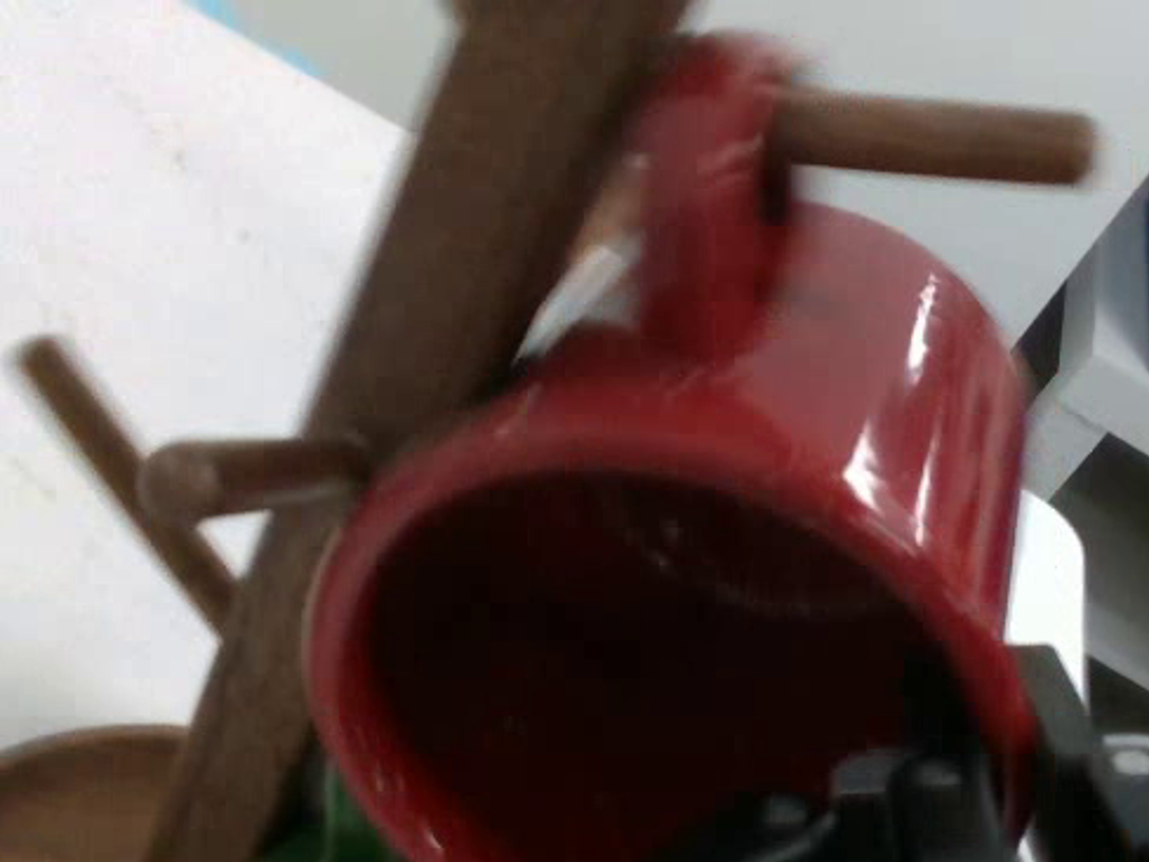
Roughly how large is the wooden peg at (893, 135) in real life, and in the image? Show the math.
Physical span ≈ 3.7 cm
Edge pixels: (778, 124), (1097, 155)
Apparent span = √((1097 - 778)² + (155 - 124)²) = 321 px
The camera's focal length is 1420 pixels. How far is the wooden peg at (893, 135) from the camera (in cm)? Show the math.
Distance from the camera = focal length × physical span / apparent span = 1420 × 3.7 / 321 = 16.4 cm
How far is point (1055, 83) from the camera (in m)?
0.994
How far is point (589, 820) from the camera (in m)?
0.218
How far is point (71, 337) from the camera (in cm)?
46.0
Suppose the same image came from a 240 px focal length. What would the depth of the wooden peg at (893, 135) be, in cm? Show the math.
Distance from the camera = focal length × physical span / apparent span = 240 × 3.7 / 321 = 2.8 cm
